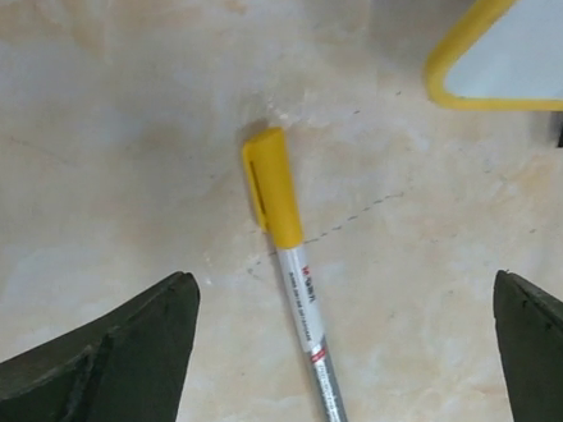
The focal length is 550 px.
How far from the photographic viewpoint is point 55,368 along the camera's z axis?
0.09 m

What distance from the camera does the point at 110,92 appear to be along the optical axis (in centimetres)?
17.0

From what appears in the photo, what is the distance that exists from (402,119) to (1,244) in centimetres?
14.0

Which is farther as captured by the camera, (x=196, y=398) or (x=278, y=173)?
(x=196, y=398)

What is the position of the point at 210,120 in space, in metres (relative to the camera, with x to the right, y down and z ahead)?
(-0.022, -0.029, 0.182)

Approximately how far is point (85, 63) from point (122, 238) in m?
0.06

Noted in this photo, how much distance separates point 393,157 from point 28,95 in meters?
0.12

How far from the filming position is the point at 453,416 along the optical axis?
269 mm

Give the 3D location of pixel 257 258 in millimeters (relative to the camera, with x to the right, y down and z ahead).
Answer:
(-8, 17, 203)

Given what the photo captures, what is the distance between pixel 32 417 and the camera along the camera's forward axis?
0.249 feet

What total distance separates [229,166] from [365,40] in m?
0.07

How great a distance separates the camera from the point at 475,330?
25.6cm

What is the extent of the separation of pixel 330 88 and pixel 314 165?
28 millimetres

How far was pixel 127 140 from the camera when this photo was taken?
175 millimetres

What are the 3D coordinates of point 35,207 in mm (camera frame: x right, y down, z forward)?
(-72, -1, 172)

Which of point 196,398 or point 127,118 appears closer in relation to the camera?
point 127,118

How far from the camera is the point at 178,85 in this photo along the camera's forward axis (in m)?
0.18

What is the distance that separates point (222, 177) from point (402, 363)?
0.404 ft

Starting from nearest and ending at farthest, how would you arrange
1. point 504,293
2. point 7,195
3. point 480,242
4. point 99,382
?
1. point 99,382
2. point 504,293
3. point 7,195
4. point 480,242

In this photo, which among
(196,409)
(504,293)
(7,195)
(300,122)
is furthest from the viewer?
(196,409)

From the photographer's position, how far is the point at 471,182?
0.23 meters

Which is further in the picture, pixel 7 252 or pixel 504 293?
pixel 7 252

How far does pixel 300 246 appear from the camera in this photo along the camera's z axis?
200 mm
